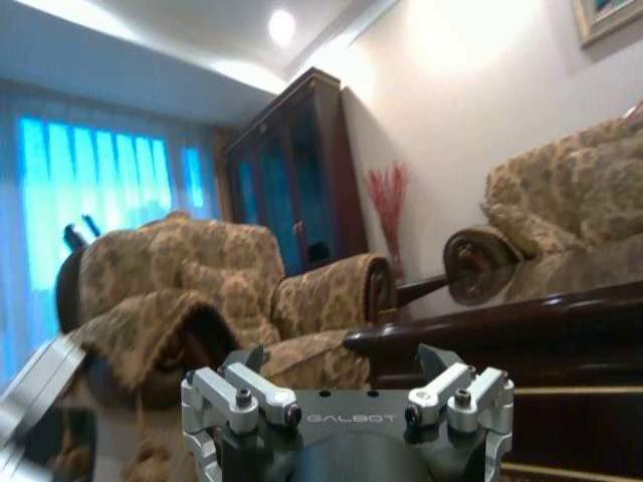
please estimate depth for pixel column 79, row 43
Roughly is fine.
242 centimetres from the camera.

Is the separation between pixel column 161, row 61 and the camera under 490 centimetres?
yes

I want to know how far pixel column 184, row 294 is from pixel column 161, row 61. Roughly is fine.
That's roughly 254 centimetres.

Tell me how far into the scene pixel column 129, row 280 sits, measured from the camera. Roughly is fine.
128 centimetres or so.

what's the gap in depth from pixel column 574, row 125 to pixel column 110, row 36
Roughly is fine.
Approximately 36 centimetres.

